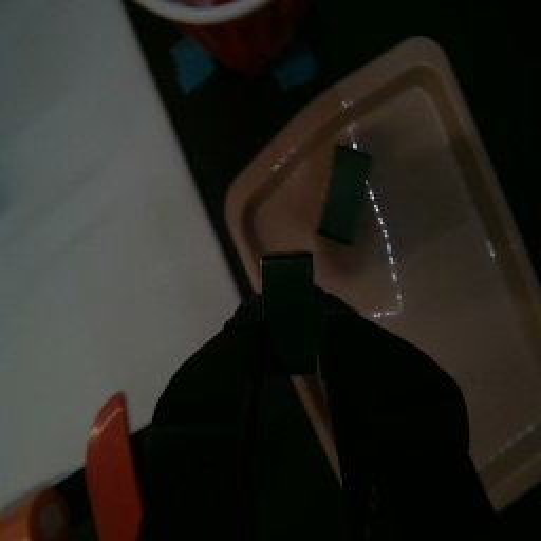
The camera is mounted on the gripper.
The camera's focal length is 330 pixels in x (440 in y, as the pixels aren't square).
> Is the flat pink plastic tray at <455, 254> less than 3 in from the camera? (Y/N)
N
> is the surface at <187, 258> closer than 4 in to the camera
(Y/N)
N
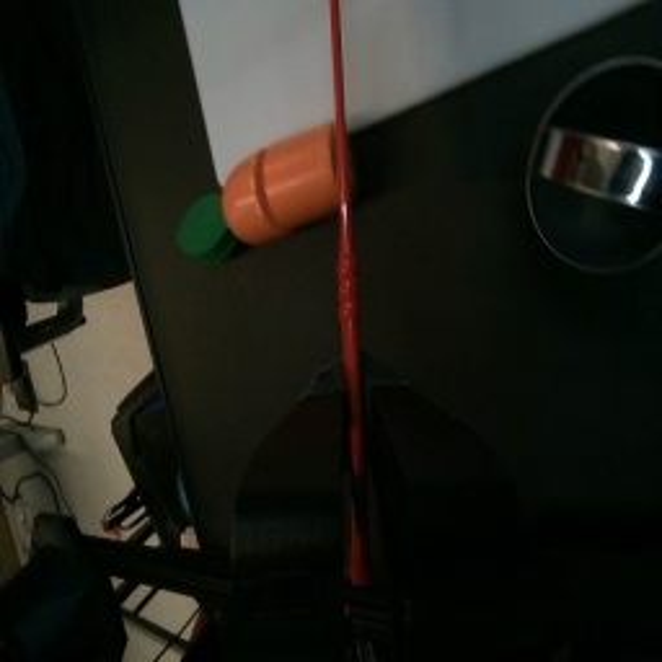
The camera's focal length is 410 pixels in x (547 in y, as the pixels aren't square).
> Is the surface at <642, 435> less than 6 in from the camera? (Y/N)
N
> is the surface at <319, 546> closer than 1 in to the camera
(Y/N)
N
